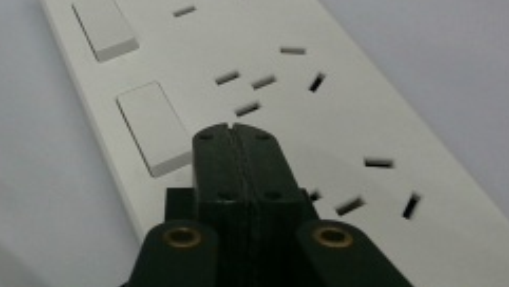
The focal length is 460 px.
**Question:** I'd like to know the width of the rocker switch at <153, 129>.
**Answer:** Approximately 1.4 centimeters

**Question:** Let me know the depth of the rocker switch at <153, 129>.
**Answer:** Approximately 12.9 centimeters

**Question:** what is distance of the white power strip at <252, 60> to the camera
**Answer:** Approximately 14.1 centimeters

